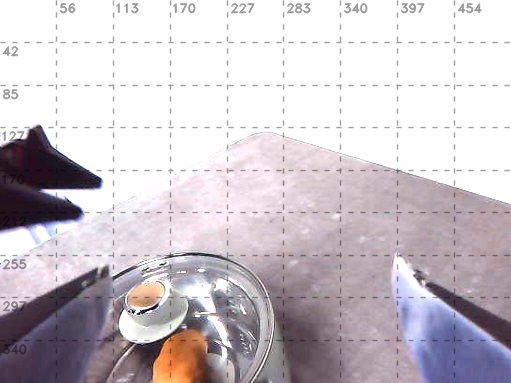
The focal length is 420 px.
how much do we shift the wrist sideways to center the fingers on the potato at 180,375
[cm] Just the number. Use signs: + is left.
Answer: 1.1
